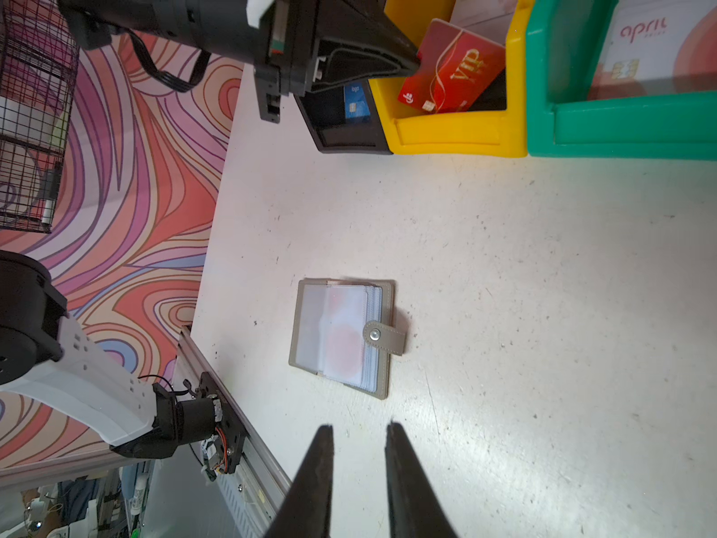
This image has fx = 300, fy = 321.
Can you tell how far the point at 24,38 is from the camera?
It's about 44 centimeters away.
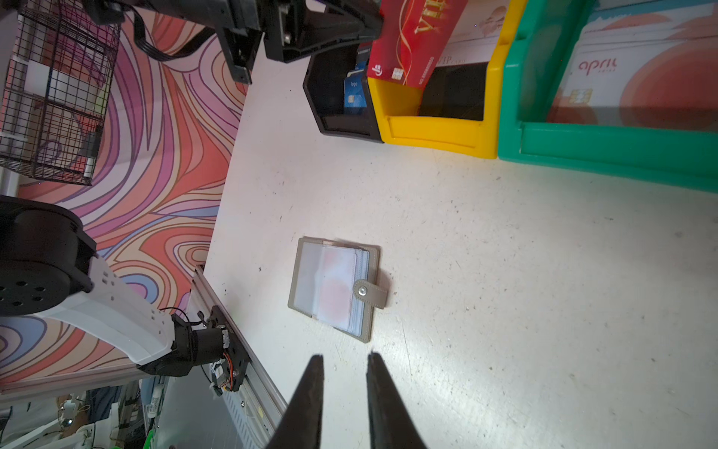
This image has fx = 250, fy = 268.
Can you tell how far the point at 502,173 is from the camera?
It's about 22 centimeters away.
